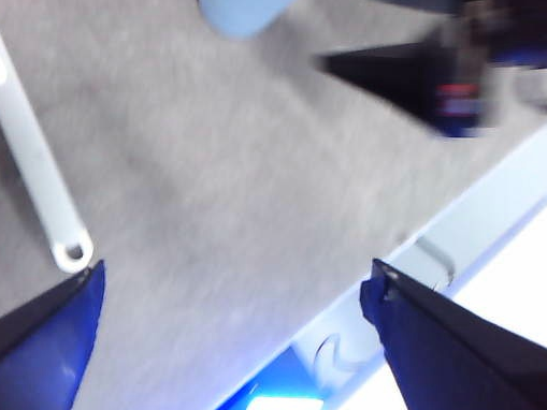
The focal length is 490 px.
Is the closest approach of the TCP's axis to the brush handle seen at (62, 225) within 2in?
no
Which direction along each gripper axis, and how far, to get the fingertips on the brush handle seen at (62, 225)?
4.1in to the left, 2.2in down, 6.1in forward
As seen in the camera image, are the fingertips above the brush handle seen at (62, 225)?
no
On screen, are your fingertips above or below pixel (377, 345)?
above
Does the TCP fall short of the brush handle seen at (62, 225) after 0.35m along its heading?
no
